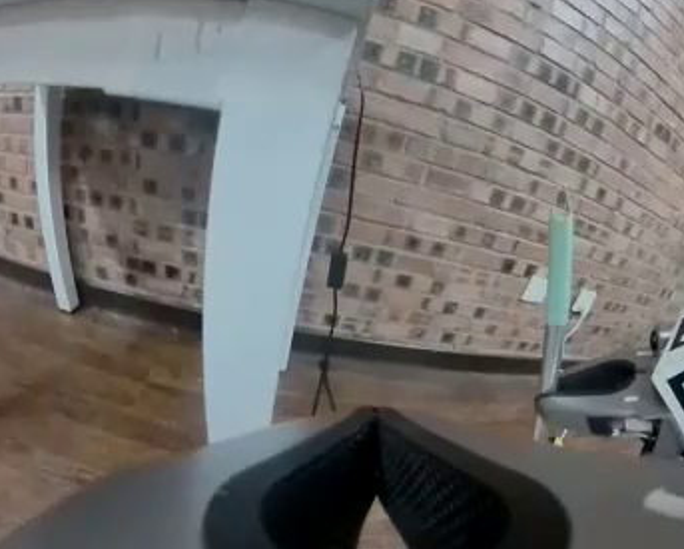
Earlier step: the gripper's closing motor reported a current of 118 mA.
What's the distance from my viewpoint to the desk leg seen at (262, 232)? (Unit: cm) A rough figure will do. Spell it out.
Answer: fifteen centimetres
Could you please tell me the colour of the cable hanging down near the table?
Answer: Black
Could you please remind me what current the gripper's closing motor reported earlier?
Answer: 118 mA
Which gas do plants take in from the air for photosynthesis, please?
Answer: Carbon dioxide
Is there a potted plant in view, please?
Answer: No, there isn't.
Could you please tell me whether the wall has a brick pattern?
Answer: Yes, the wall is covered in a brick pattern.
